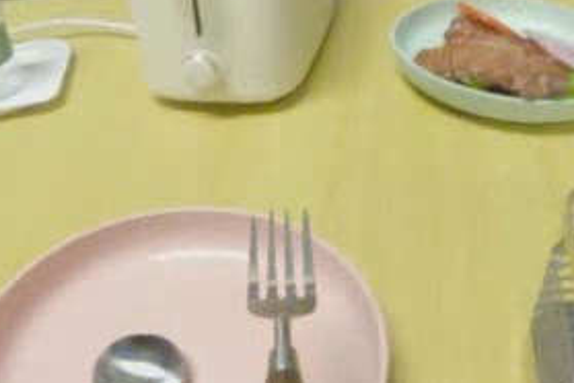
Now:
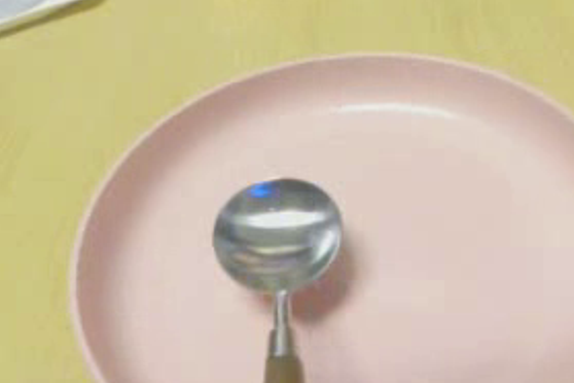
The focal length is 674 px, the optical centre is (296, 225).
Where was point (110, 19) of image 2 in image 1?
[63, 124]
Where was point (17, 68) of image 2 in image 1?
out of view
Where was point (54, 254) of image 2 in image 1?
out of view
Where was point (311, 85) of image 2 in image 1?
[184, 233]
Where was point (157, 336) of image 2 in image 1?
out of view
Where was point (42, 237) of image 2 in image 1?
out of view
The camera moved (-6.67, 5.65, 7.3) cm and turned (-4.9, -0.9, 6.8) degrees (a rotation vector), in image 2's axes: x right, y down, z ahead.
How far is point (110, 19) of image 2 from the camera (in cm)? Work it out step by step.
Match in image 1: (63, 124)
Lens distortion: too large to triangulate
Estimated depth ≈ 45.5 cm
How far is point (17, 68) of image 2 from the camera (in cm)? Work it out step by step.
Match in image 1: out of view, so can't triangulate
Estimated depth ≈ 42.6 cm
